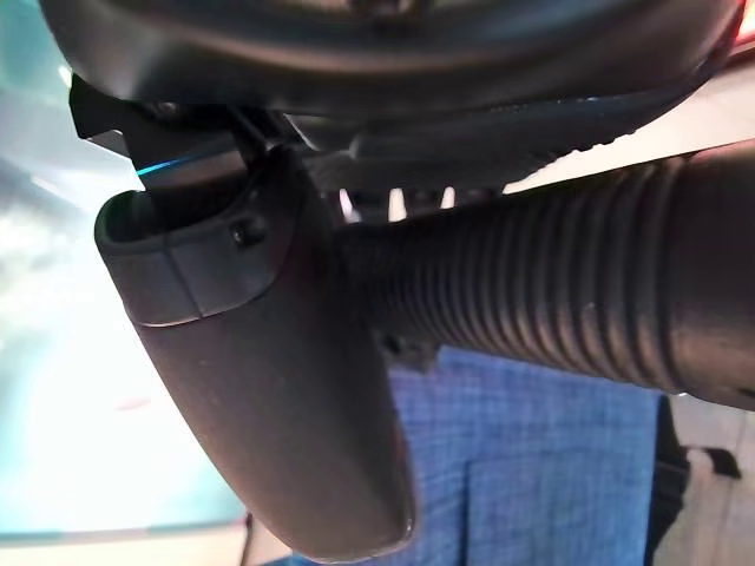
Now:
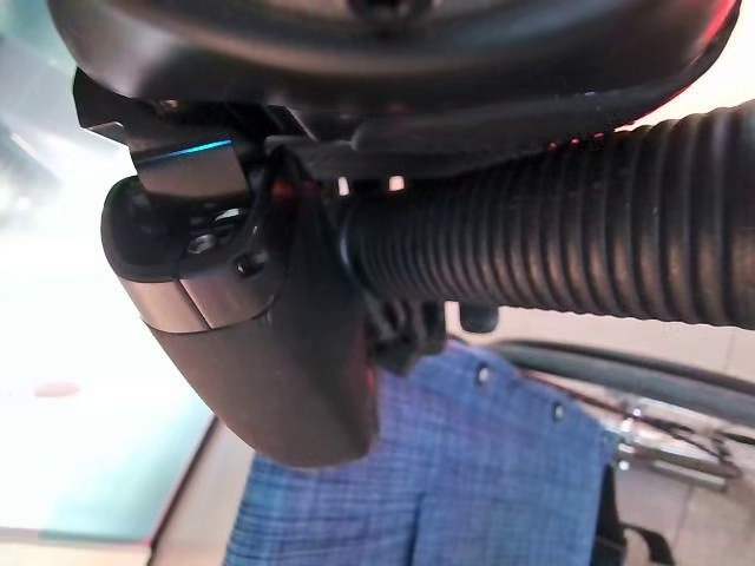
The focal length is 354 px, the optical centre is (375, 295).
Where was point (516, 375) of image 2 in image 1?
hidden
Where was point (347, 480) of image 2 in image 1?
hidden
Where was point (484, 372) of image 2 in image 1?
hidden
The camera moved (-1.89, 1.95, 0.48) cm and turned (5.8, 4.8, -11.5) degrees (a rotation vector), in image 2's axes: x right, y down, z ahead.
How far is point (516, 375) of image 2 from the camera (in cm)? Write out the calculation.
Match in image 1: hidden, so can't triangulate
Depth by eye ≈ 25.5 cm
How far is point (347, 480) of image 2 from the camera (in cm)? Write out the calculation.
Match in image 1: hidden, so can't triangulate
Depth by eye ≈ 15.9 cm
